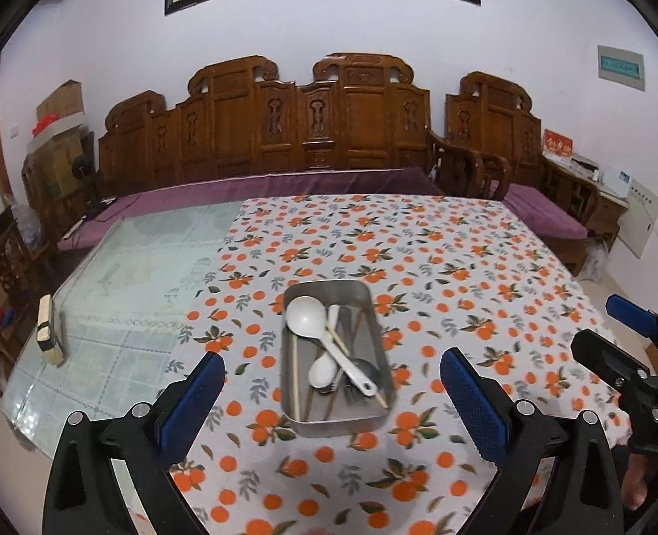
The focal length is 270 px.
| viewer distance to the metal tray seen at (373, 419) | 237mm |
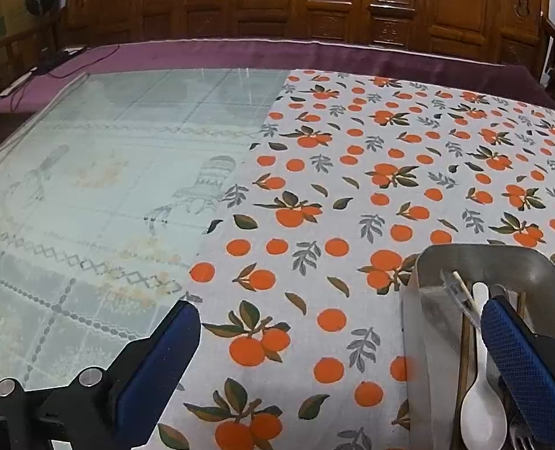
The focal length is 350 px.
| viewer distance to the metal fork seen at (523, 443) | 160mm |
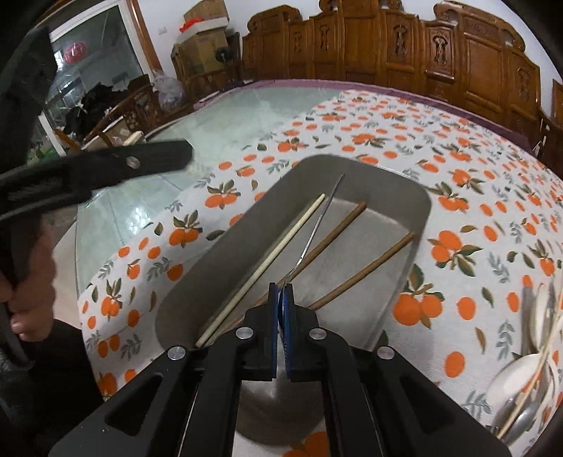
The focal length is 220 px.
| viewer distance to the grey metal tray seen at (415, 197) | 154mm |
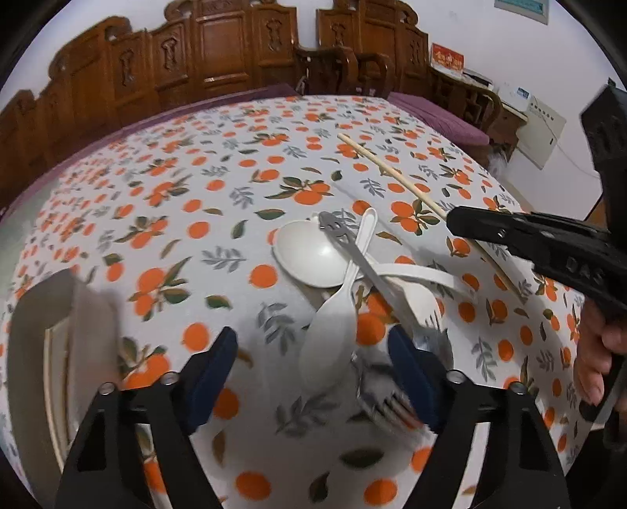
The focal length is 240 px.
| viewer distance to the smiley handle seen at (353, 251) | 181mm |
